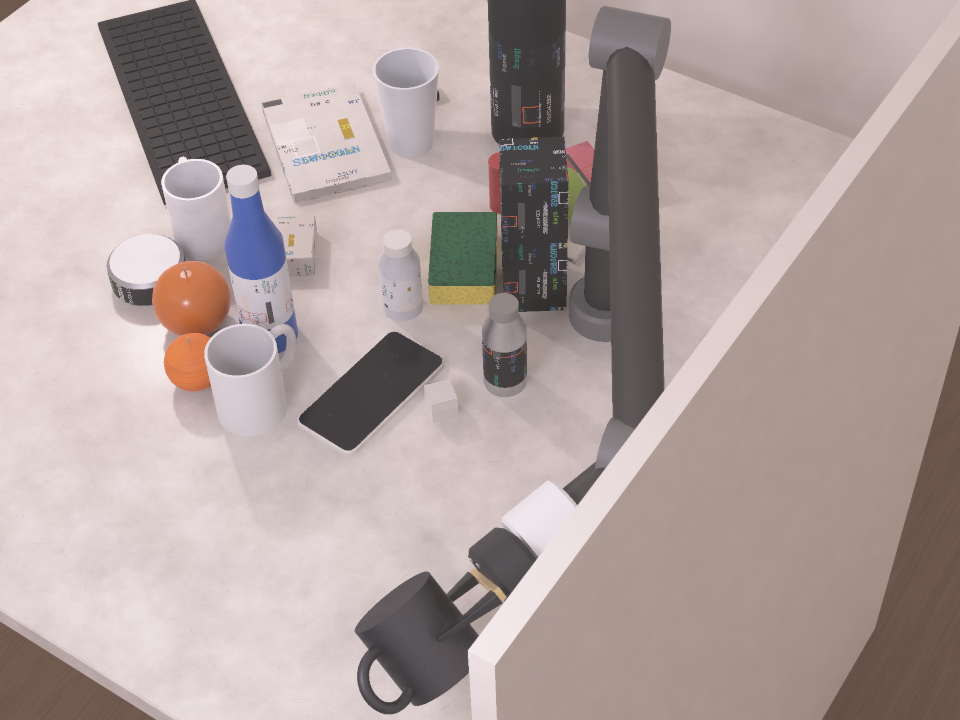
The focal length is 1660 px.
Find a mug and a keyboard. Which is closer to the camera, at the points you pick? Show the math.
Mug: at (413, 644), depth ≈ 134.7 cm
Keyboard: at (180, 91), depth ≈ 205.0 cm
Compare the depths: 134.7 < 205.0
Answer: mug
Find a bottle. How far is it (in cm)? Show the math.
Pixel: (504, 347)
Opposite edges: (482, 344), (526, 344)
Apparent size = 526 - 482 = 44 px
True size ≈ 4.4 cm
Depth = focal length * true size / apparent size = 1660 * 4.4 / 44 = 166.0 cm
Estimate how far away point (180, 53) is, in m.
2.100
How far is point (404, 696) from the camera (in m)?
1.357
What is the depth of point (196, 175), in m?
1.864
